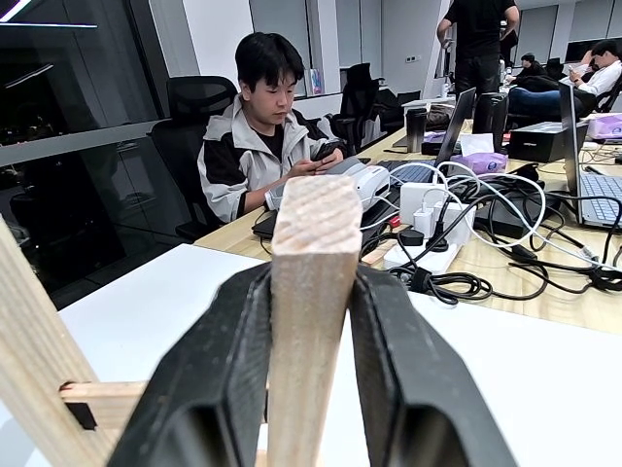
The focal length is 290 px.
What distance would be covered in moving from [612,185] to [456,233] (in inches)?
20.59

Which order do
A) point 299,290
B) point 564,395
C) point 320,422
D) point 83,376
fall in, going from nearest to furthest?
point 299,290 < point 320,422 < point 83,376 < point 564,395

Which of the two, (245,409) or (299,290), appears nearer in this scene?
(245,409)

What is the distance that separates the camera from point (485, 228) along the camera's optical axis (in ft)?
1.80

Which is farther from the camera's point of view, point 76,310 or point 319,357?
point 76,310

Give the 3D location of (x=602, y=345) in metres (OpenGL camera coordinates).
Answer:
(0.307, -0.099, -0.306)

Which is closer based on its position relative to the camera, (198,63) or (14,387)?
(14,387)

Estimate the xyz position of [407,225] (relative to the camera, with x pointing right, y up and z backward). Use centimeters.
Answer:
(20.0, 5.4, -60.4)

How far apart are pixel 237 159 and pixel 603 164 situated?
1.11m

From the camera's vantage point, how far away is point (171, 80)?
1.12 metres

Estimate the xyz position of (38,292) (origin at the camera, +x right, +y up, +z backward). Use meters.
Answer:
(-0.126, -0.019, -0.137)

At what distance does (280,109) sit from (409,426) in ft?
3.43

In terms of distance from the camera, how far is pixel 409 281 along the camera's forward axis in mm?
424

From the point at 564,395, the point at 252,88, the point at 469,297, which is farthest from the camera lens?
the point at 252,88

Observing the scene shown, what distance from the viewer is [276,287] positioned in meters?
0.08

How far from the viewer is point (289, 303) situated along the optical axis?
8.6 cm

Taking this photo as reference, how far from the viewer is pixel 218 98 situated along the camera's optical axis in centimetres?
121.2

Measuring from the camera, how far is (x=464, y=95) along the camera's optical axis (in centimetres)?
75.6

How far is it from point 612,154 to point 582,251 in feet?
2.55

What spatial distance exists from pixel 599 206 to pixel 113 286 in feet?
3.04

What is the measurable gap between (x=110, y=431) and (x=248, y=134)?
95.9 cm

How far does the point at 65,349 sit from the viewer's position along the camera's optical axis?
0.482 feet

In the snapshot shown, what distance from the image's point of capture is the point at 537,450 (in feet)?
0.75
